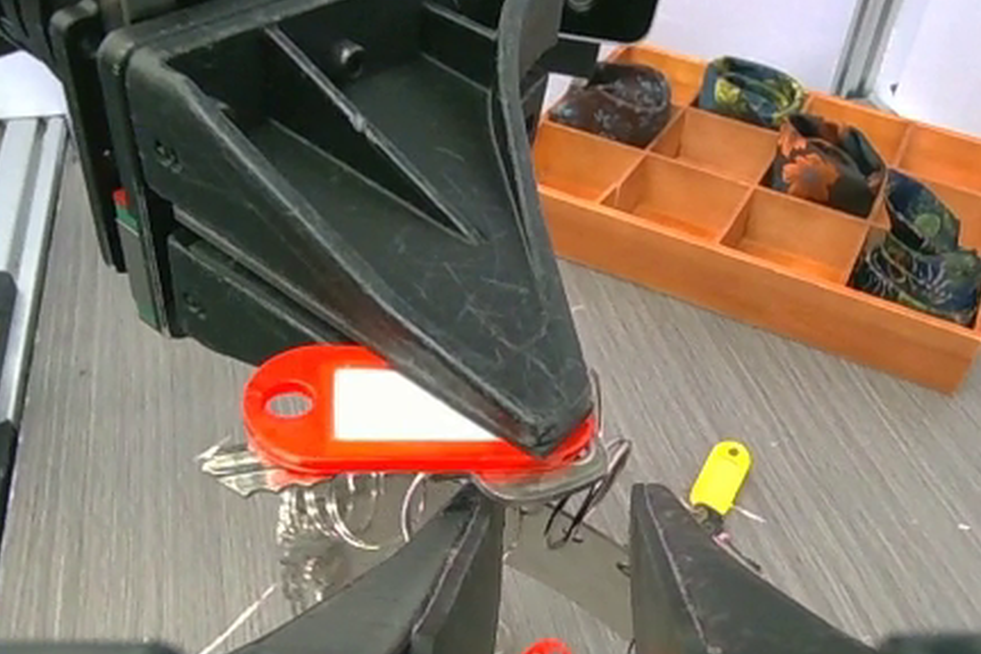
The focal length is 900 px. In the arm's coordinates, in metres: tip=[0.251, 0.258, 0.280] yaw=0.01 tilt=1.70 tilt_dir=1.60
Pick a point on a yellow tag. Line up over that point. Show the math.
Yellow tag: pixel (718, 477)
Going straight down, the gripper lands at: (564, 500)
Error right in the image ≈ 0.109 m
Error up in the image ≈ 0.233 m
Image right, in the arm's axes = (cos(yaw), sin(yaw)) = (cos(0.01), sin(0.01)) = (1.000, 0.010)
Image up, in the arm's axes = (-sin(yaw), cos(yaw)) = (-0.010, 1.000)
Move = error right × image right + error up × image up = 0.109 × (1.000, 0.010) + 0.233 × (-0.010, 1.000) = (0.107, 0.234) m
Goal = tip + move = (0.251, 0.258) + (0.107, 0.234) = (0.358, 0.492) m
Distance to move = √(0.107² + 0.234²) = 0.257 m
Already lined up (within 0.02 m)? 0.257 ≥ 0.02, so no
